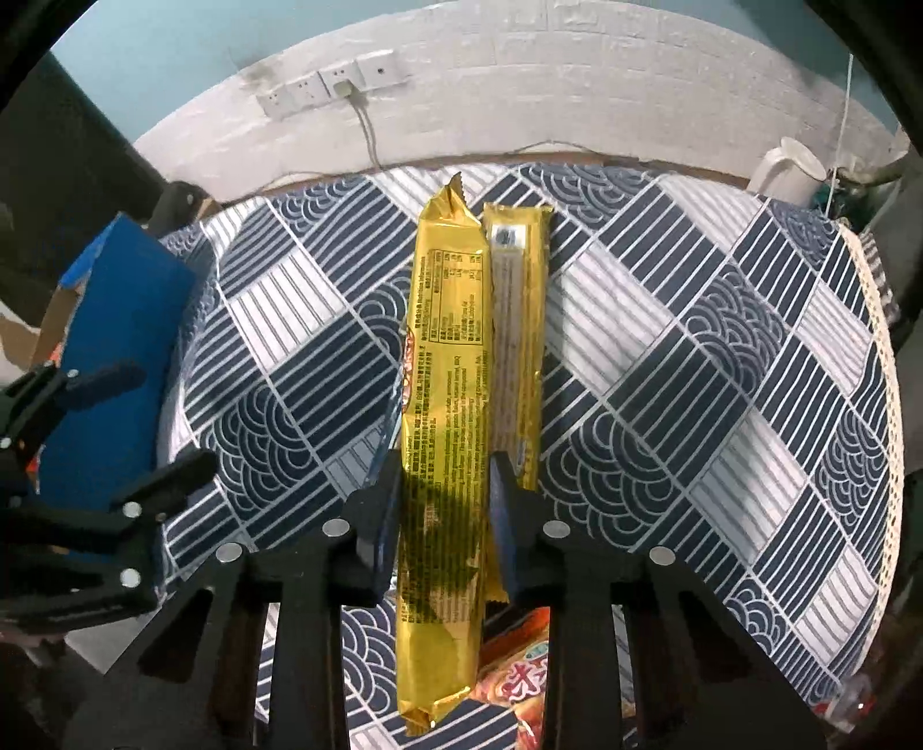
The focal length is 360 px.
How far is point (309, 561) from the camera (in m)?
0.065
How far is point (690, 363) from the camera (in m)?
0.177
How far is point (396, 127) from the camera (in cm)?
64.4
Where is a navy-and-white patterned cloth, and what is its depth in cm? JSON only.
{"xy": [716, 415], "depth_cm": 16.5}
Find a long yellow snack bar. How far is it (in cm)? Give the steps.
Location: (450, 329)
Opposite edges: (401, 453), (486, 456)
Apparent size = √((486 − 401)² + (456 − 453)²) = 85 px
Actual size ≈ 2.8 cm
Depth = focal length × actual size / apparent size = 360 × 2.8 / 85 = 11.9 cm
